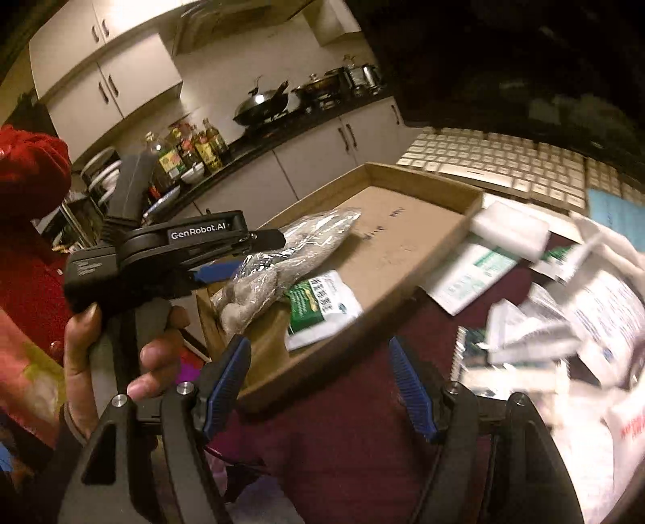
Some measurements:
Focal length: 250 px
Looking at this photo, what's the depth of the spot at [326, 154] in cm? Digits only.
=> 107.6
Depth reading at the spot at [374, 393] in cm? Digits only.
=> 15.0
Next: the spot at [413, 91] or the spot at [440, 202], which is closer to the camera?
=> spot at [440, 202]
Work out how far the spot at [518, 361] is from the camera's viewpoint. [cm] Digits only.
=> 11.2
Give an estimate of the distance between the spot at [375, 399] and the spot at [326, 154]. [cm] Digits only.
=> 112.2
If I'm looking through this camera, how far away is the spot at [375, 399] in cm? Digits only.
=> 14.6
What depth would a depth sensor at the camera report for the spot at [117, 342] in cm? Digits only.
=> 11.1
How far does the spot at [374, 393] sit from the spot at [117, 342] in cm? Digits only.
=> 17.3
